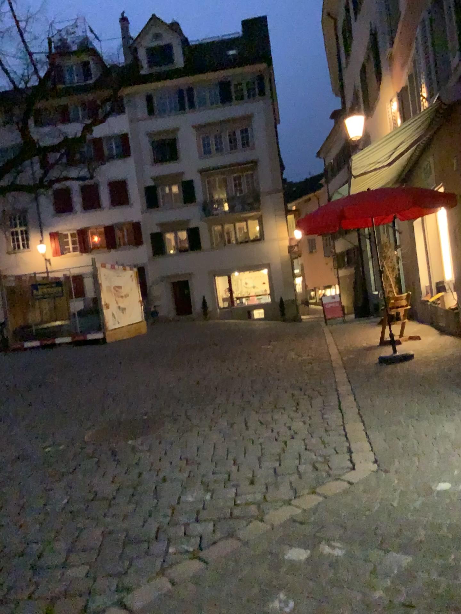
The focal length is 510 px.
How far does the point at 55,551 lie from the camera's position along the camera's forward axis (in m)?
2.64

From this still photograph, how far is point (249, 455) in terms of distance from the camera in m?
3.62

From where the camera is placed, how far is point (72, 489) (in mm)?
3424

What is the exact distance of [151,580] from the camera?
2.27 metres

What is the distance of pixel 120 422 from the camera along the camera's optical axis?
4883mm

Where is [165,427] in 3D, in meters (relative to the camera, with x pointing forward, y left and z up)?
(4.60, 0.57, -1.14)

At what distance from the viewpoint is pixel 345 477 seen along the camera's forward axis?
9.90 feet

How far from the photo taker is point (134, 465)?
3.72 metres

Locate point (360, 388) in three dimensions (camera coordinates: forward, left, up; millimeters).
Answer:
(4844, -1241, -839)

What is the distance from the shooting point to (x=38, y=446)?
4395 mm

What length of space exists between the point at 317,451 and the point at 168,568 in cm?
149

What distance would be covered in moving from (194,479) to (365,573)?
148 centimetres

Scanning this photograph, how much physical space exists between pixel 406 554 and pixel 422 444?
130 centimetres

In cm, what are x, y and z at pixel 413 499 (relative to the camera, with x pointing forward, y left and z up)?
(261, -94, -102)

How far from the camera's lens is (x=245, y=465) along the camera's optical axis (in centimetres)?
345
